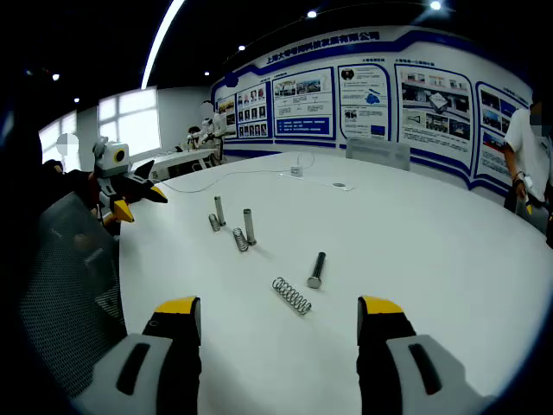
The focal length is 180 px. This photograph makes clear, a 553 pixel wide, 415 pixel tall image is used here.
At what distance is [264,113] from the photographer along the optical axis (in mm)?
2991

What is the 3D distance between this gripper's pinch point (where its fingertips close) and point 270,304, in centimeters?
6.8

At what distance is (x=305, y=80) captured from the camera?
7.076 ft

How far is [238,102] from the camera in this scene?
3415 millimetres

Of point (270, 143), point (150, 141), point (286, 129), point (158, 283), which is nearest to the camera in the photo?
point (158, 283)

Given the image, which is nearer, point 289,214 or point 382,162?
point 289,214

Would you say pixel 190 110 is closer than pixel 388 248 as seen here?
No

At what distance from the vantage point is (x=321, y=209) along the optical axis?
392mm

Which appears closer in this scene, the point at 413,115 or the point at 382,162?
the point at 382,162

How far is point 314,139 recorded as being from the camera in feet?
8.180

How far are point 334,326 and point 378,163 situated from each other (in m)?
1.101

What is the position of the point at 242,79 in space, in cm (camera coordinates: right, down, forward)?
(-80.8, -287.5, 306.2)

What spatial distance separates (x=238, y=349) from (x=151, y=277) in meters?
0.172

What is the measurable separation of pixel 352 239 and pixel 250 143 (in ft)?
12.205

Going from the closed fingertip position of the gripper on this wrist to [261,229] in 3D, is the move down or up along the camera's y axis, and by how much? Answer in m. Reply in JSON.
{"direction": "up", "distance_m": 0.032}

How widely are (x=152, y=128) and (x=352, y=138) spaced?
4.656 meters

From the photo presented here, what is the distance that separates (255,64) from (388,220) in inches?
150.22

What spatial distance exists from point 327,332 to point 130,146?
5060 millimetres

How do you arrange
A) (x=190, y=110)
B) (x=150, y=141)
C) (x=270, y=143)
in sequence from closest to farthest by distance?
(x=270, y=143), (x=150, y=141), (x=190, y=110)

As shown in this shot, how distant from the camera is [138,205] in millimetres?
479

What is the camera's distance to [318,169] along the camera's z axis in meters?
0.745

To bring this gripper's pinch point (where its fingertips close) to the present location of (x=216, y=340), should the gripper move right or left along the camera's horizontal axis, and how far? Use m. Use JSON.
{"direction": "left", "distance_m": 0.065}

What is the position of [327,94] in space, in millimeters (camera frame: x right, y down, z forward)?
(647, -1603, 2020)

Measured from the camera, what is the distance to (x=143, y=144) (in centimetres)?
333.8

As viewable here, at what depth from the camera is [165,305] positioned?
0.255ft

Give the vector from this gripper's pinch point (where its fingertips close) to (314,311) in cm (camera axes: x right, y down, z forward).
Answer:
(3.3, 4.1, 4.3)

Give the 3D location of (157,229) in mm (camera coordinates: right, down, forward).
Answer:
(-267, 36, 331)
